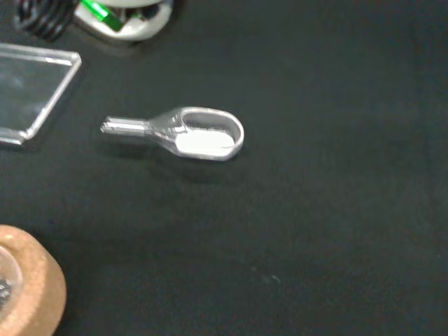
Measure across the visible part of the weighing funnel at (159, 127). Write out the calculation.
Physical size ≈ 10.5 cm
Endpoints: (105, 120), (243, 139)
Size in pixels = √((243 - 105)² + (139 - 120)²) = 139 px
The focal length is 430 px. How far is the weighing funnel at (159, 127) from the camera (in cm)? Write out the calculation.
Depth = focal length · physical size / size in pixels = 430 · 10.5 / 139 = 32.5 cm
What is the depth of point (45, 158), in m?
0.317
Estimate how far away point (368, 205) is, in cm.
28.3
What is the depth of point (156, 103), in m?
0.345
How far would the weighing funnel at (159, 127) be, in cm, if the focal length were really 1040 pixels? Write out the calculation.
Depth = focal length · physical size / size in pixels = 1040 · 10.5 / 139 = 78.6 cm
